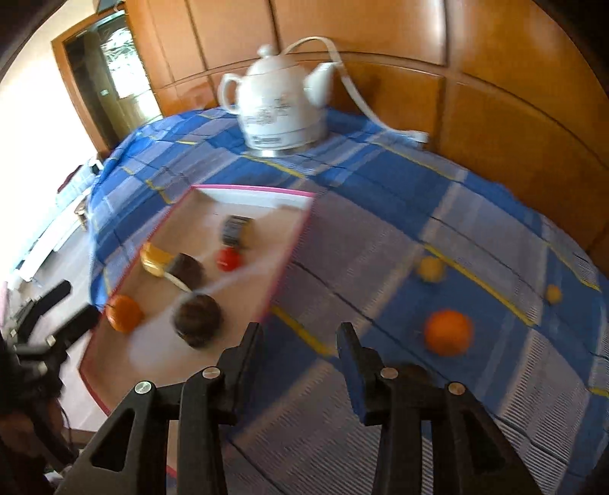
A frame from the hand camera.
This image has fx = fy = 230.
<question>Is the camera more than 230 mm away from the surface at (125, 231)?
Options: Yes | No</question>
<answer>Yes</answer>
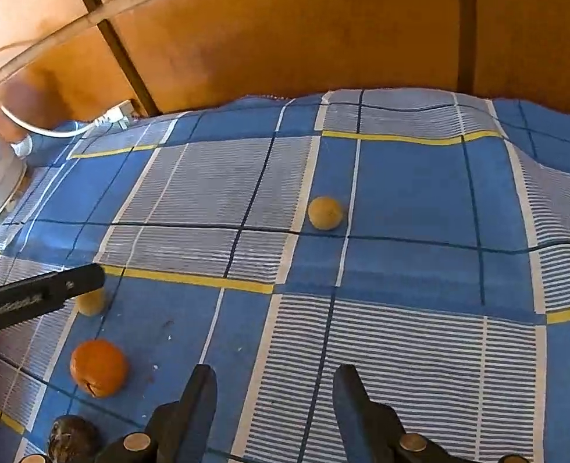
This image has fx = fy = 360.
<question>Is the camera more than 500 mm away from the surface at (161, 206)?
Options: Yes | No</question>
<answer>No</answer>
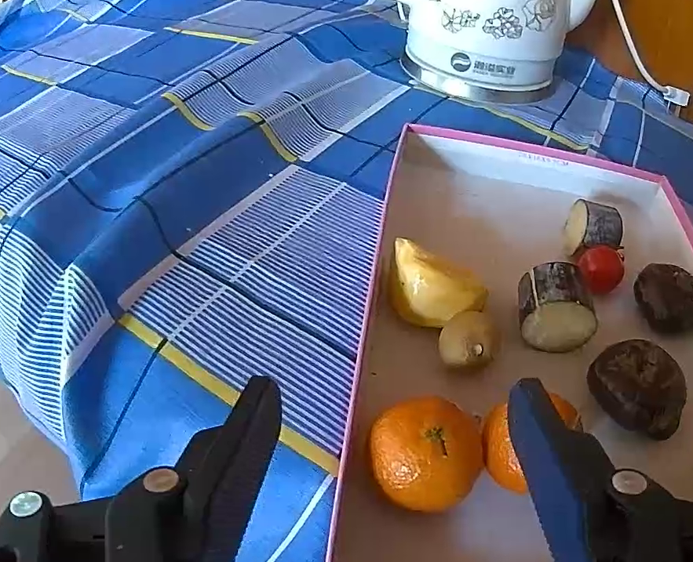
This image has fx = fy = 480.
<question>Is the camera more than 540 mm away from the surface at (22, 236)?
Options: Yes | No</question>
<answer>No</answer>
